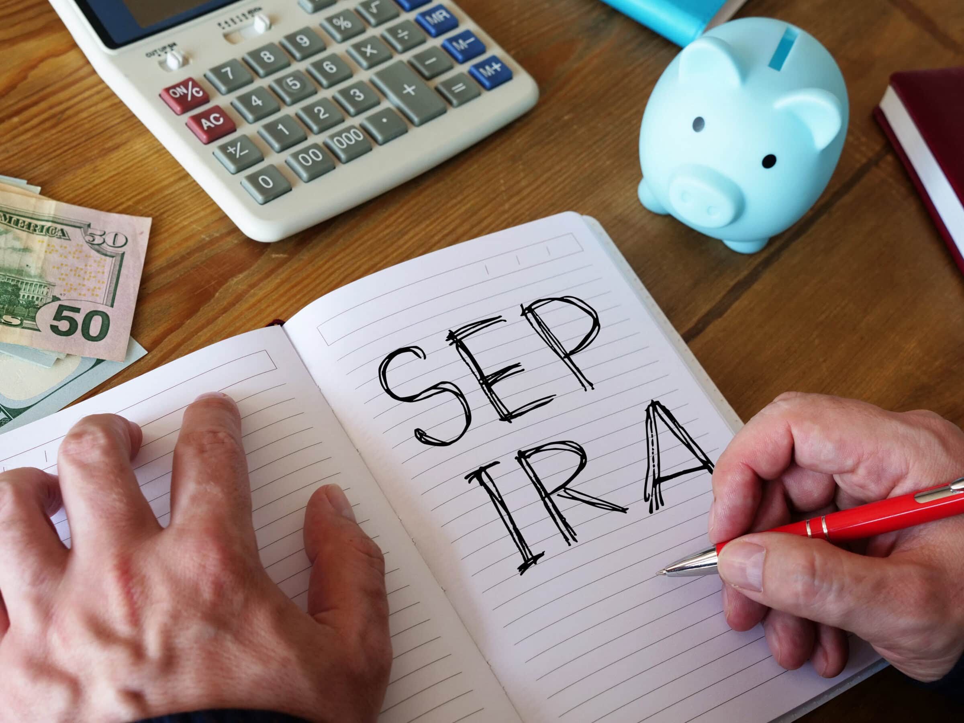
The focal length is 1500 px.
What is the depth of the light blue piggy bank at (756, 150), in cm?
58.9
